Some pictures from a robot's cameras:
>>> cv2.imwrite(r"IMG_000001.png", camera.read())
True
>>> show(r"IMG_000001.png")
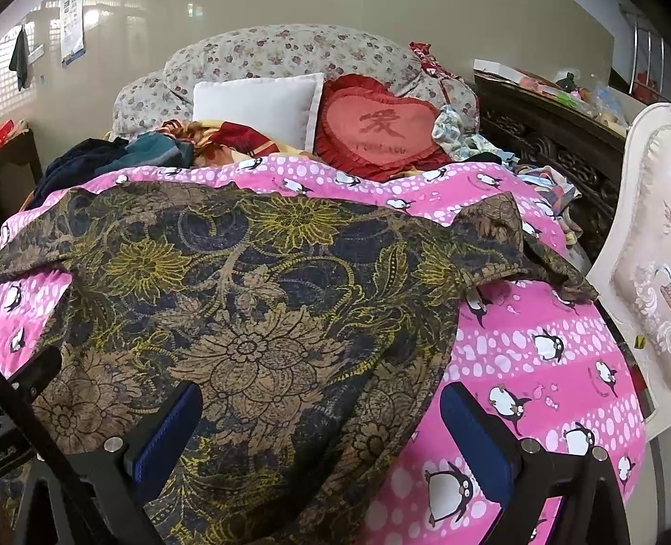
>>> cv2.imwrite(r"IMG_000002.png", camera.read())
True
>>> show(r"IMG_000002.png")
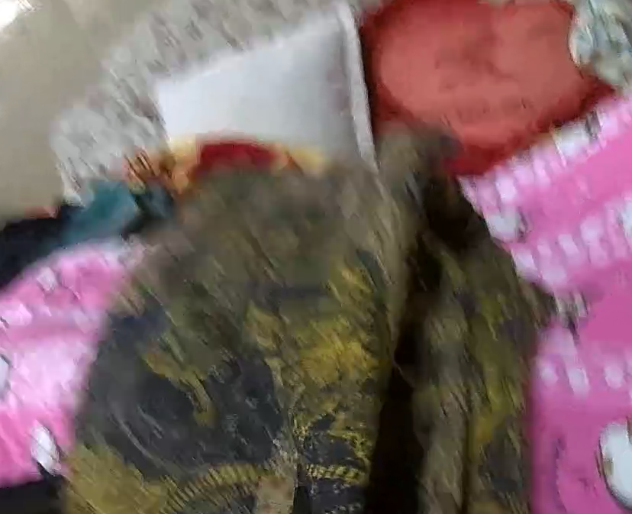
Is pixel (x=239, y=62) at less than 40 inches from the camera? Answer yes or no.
Yes.

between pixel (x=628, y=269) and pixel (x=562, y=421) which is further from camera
Pixel (x=628, y=269).

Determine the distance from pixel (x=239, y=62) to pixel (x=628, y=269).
28.5 inches.

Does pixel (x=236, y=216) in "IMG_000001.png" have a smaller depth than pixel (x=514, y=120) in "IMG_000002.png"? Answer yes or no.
Yes.

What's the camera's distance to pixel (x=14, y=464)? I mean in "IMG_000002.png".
11.5 inches.

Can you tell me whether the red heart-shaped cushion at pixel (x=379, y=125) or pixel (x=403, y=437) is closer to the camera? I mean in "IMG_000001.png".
Pixel (x=403, y=437).

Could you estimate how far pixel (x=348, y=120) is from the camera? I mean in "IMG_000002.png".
28.6 inches.

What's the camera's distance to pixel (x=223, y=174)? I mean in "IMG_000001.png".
19.7 inches.

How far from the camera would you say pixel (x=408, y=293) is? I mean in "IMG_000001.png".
10.5 inches.

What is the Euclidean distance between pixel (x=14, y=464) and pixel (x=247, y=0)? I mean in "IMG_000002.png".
33.0 inches.

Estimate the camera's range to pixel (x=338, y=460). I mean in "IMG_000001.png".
6.1 inches.

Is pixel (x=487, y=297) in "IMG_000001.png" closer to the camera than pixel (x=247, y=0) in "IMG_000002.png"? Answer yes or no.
Yes.

